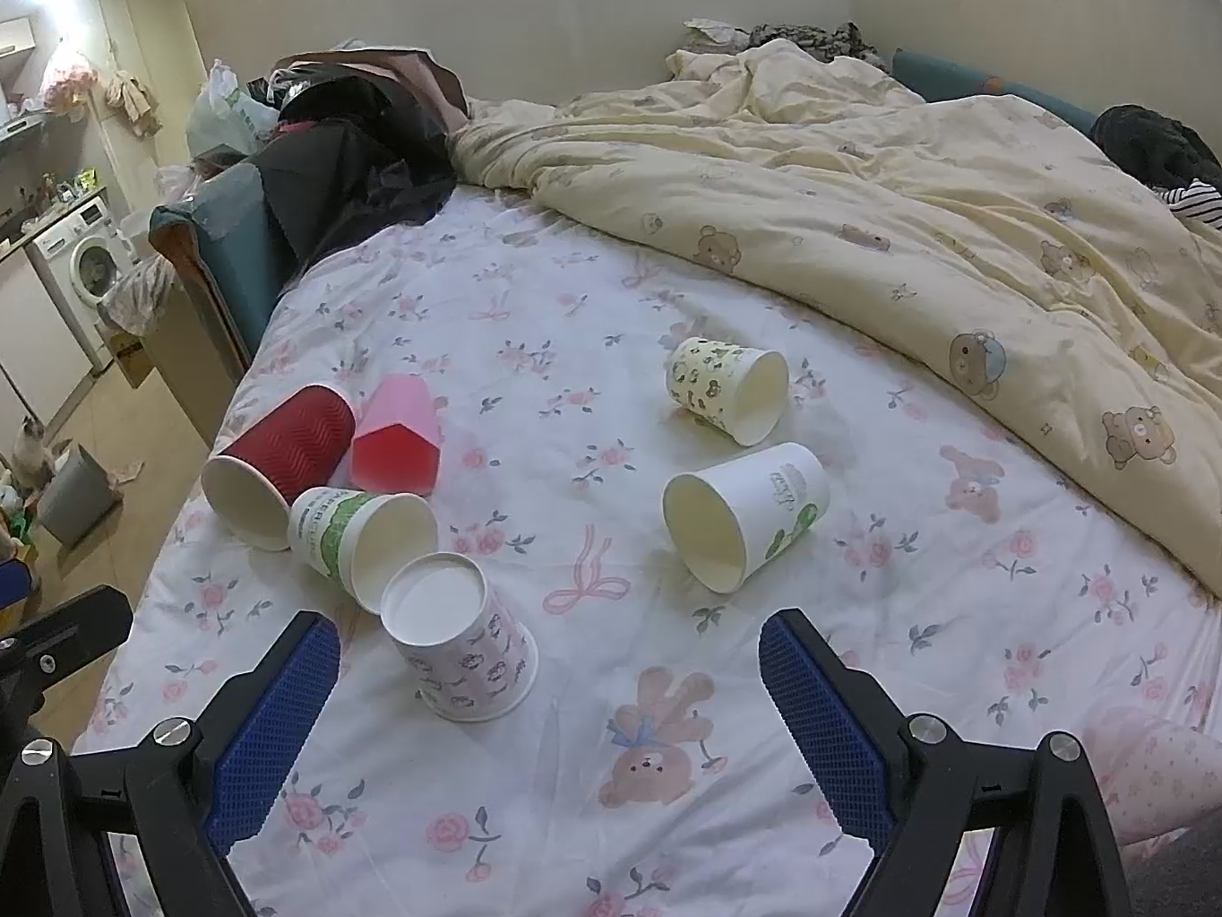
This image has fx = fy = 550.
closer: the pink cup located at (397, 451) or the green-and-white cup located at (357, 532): The green-and-white cup
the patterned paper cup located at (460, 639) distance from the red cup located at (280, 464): 7.8 in
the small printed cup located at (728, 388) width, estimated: 2.4 in
